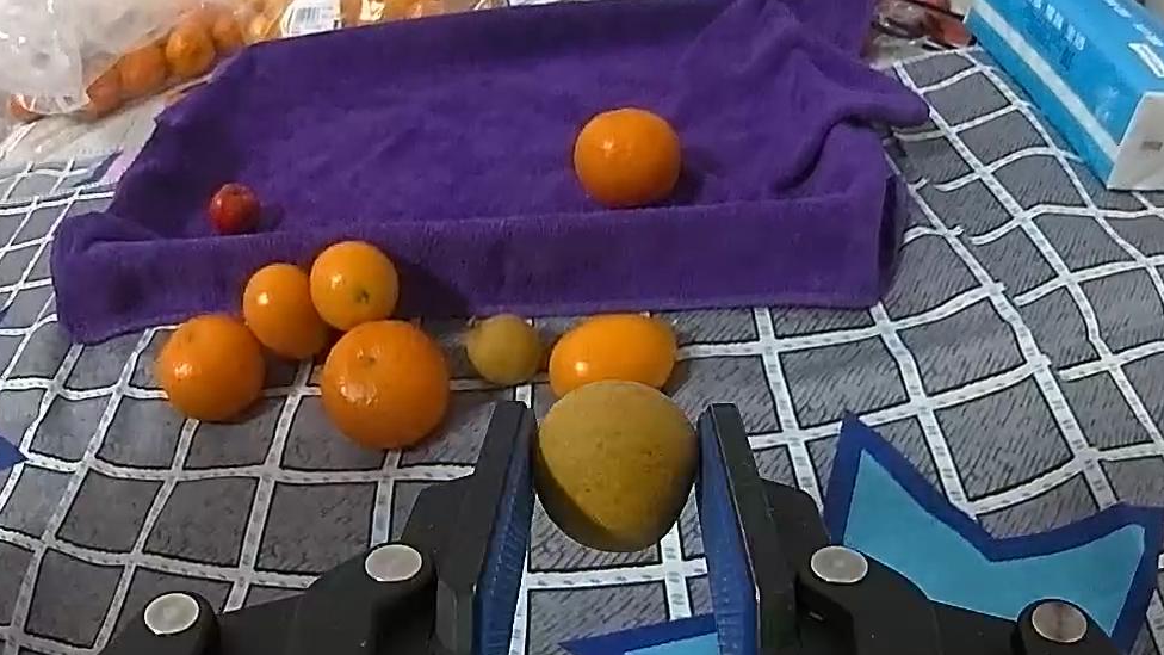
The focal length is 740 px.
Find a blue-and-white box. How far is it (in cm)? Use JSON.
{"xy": [1149, 112], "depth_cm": 25.3}
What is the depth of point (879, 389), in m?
0.221
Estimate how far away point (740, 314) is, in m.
0.255
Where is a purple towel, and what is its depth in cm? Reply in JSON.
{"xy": [426, 140], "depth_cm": 36.3}
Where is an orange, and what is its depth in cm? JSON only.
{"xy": [387, 376], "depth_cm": 21.3}
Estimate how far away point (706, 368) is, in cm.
23.9
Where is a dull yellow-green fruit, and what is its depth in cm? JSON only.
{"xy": [612, 446], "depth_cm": 10.3}
